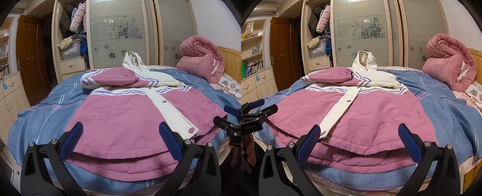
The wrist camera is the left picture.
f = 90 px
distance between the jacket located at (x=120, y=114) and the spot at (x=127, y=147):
10.1 cm
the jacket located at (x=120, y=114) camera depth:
24.4 cm
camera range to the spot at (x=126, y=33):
100.9 cm
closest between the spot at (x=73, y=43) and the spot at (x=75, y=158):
The spot at (x=75, y=158)
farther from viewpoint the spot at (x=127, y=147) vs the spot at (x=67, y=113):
The spot at (x=67, y=113)
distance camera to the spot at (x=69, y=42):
101.1 cm
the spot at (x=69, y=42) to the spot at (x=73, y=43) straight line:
6.8 cm
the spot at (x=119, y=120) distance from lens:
22.4 cm
